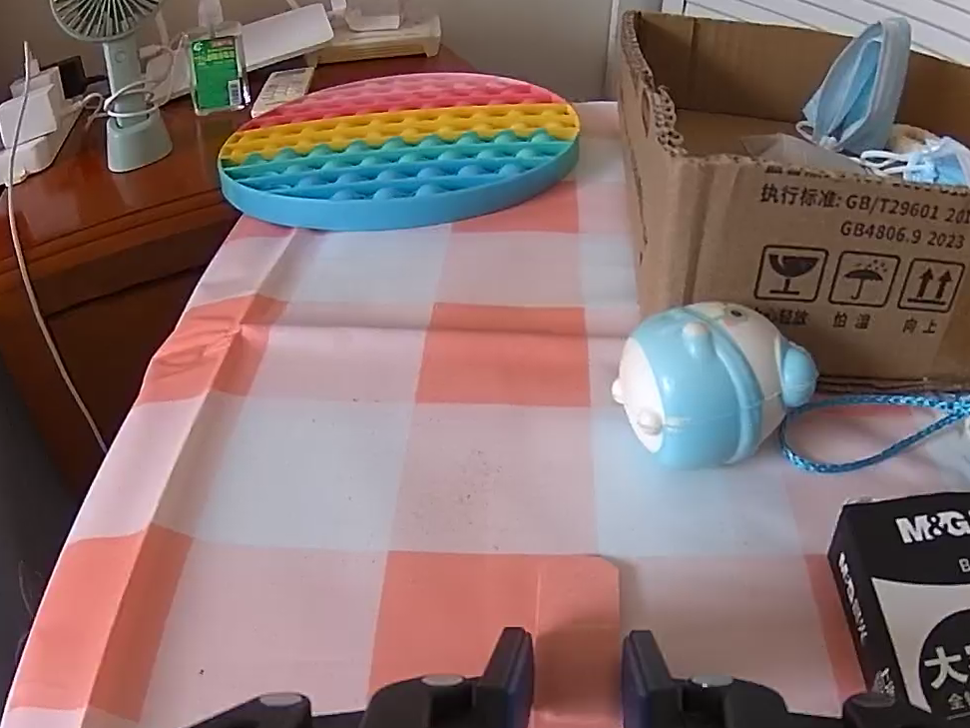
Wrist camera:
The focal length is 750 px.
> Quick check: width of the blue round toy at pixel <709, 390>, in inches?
1.9 in
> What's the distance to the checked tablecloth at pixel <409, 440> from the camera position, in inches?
8.6 in
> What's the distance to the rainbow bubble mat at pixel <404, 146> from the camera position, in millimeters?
340 mm
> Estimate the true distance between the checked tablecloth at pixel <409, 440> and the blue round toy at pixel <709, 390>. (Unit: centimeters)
9.0 cm
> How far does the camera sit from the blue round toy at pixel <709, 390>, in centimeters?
18.7 cm
